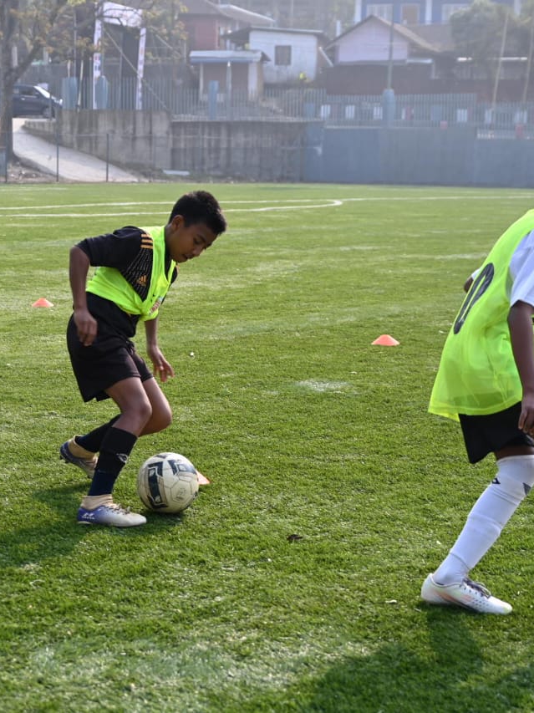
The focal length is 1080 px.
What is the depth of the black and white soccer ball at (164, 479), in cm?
457.8
